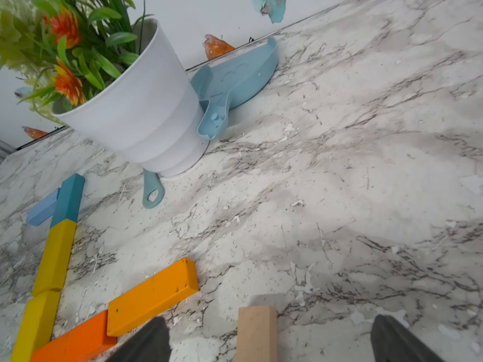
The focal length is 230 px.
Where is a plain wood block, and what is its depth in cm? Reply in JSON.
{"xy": [255, 356], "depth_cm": 14.8}
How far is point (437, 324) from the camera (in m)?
0.132
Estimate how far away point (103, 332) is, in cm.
20.2
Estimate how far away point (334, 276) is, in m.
0.165
